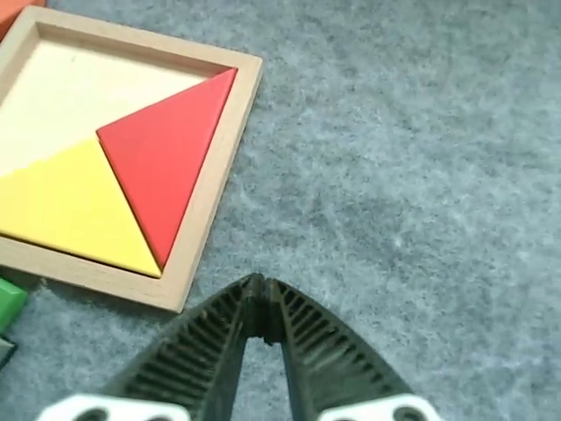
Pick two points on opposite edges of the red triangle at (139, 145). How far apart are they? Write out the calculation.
Actual size ≈ 4.7 cm
Edge pixels: (97, 130), (200, 168)
Size in pixels = sqrt((200 - 97)^2 + (168 - 130)^2) = 110 px
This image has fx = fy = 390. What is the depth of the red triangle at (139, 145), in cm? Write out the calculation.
Distance from the camera = focal length * actual size / size in pixels = 390 * 4.7 / 110 = 16.7 cm
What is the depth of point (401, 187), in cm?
17.2
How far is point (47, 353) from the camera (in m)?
0.14
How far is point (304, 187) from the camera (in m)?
0.17
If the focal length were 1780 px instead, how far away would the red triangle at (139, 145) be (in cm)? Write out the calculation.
Distance from the camera = focal length * actual size / size in pixels = 1780 * 4.7 / 110 = 76.1 cm
